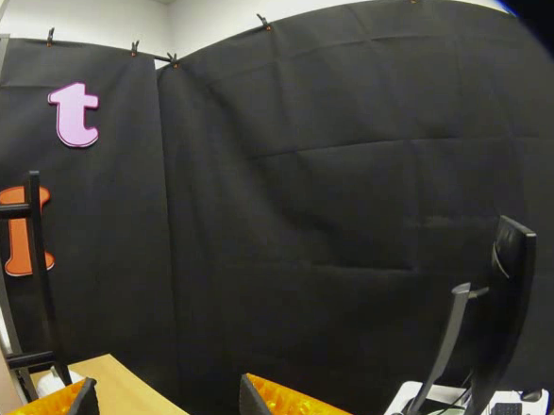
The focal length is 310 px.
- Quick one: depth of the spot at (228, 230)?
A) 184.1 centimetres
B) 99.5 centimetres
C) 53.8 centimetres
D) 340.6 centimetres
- B)
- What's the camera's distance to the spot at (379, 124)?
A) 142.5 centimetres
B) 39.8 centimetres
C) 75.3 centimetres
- C)
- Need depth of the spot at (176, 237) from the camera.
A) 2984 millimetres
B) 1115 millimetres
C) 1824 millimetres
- B)
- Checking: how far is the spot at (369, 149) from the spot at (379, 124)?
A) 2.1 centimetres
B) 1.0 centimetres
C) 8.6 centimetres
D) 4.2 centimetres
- C)
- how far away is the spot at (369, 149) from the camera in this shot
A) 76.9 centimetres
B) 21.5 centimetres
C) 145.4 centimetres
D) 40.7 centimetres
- A)
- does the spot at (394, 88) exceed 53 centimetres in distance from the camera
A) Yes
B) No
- A)
